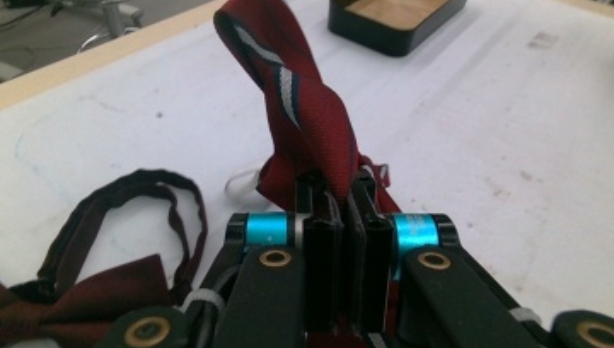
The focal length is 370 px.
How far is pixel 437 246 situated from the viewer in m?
0.076

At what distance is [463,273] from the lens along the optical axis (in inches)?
2.62

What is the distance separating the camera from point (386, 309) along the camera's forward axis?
0.082 meters

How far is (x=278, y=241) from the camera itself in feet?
0.279

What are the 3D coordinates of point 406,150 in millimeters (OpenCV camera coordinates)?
(76, -18, 287)

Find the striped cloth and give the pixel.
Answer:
(299, 98)

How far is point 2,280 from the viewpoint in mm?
191

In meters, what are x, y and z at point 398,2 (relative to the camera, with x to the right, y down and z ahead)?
(0.109, -0.206, 0.450)

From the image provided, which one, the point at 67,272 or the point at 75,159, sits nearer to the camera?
the point at 67,272

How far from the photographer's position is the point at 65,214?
22.3 cm

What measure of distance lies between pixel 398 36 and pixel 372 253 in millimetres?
329

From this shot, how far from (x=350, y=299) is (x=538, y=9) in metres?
0.557

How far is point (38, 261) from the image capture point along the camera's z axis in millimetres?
200

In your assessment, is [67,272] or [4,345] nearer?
[4,345]

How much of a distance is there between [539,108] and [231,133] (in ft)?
0.908

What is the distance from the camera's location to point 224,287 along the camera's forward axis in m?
0.072

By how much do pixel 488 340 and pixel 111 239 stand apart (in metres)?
0.215

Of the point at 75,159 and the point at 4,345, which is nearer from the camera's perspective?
the point at 4,345
